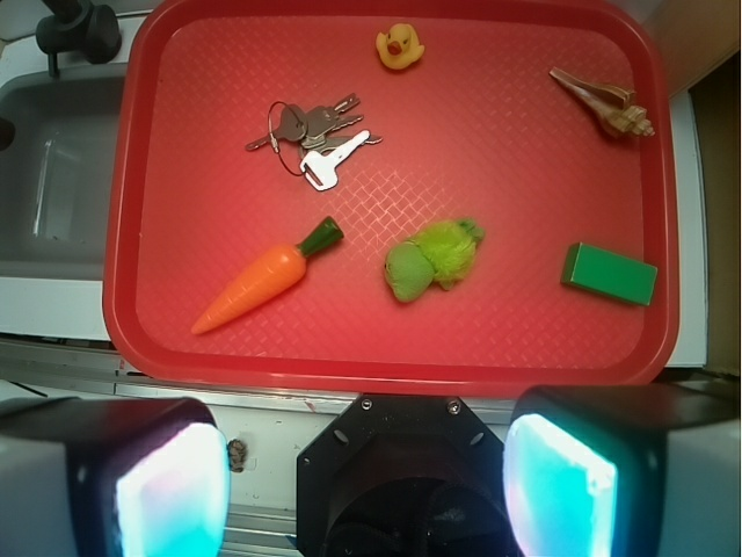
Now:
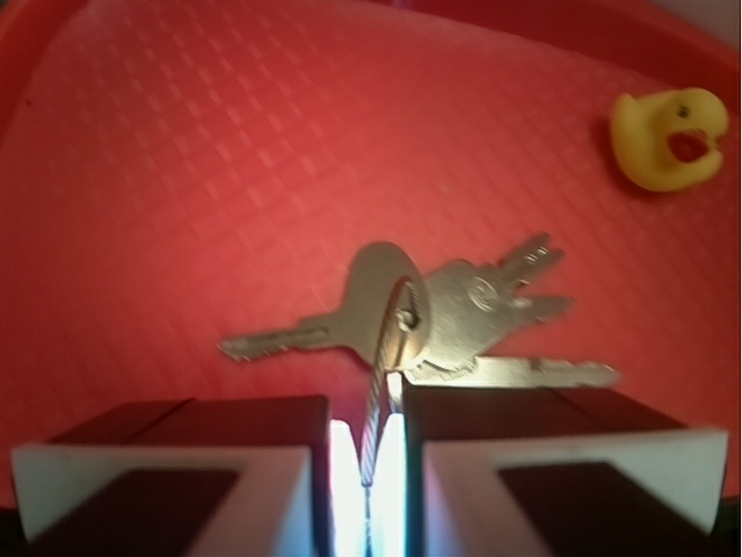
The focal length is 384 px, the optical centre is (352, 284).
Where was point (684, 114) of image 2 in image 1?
[389, 37]
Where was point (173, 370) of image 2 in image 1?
[231, 157]
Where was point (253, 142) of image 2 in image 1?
[245, 80]
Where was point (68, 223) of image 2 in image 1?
[189, 119]
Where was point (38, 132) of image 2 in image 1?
[169, 90]
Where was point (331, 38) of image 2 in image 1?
[268, 35]
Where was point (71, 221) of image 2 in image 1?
[189, 118]
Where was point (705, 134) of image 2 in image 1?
[398, 42]
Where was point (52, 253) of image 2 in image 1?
[186, 129]
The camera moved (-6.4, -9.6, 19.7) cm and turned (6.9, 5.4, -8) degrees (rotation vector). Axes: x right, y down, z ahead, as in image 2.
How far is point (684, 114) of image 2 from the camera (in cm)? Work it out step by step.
In image 1: (389, 37)
Lens distortion: too large to triangulate
Depth by eye ≈ 9.0 cm
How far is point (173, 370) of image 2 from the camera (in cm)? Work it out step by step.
In image 1: (231, 157)
Lens distortion: small
Without the rotation = (231, 157) rotated by (-6.9, -5.4, 8) degrees = (211, 185)
Parallax in y = 185 - 370 = -185 px
Pixels from centre = 185 - 284 = -99 px
Depth = (focal length * move down - pixels from centre * move ahead) / parallax = (384 * (-9.6) - (-99) * 19.7) / (-185) = (-3686.4 - (-1950.3)) / (-185) = -1736.1 / (-185) = 9.4 cm
